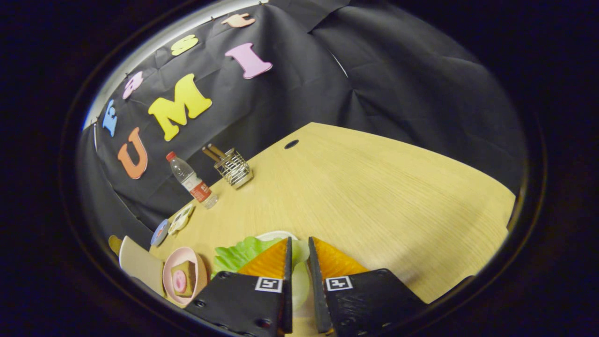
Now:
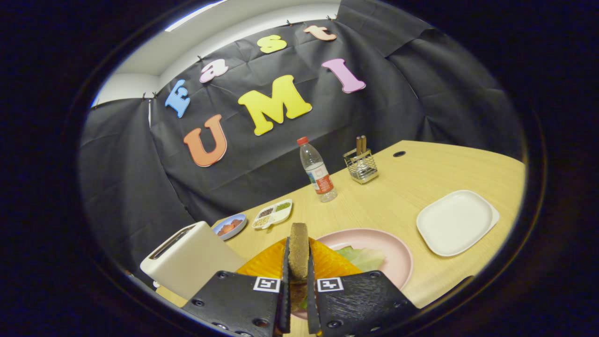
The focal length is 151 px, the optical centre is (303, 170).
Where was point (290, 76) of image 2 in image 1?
[191, 75]
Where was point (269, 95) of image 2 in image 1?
[172, 99]
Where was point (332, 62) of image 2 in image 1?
[237, 49]
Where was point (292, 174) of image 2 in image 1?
[205, 172]
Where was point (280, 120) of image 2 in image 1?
[183, 121]
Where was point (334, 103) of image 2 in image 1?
[234, 93]
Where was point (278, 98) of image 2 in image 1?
[180, 101]
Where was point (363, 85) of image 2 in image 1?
[269, 66]
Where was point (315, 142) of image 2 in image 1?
[217, 138]
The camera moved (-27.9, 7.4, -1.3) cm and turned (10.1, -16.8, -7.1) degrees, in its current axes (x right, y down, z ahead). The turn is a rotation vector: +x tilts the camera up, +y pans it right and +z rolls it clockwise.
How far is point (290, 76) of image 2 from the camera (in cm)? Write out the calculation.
Same point in image 1: (191, 75)
Lens distortion: too large to triangulate
Estimated depth ≈ 72.6 cm
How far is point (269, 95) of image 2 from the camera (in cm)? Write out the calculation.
Same point in image 1: (172, 99)
Lens distortion: too large to triangulate
Estimated depth ≈ 75.1 cm
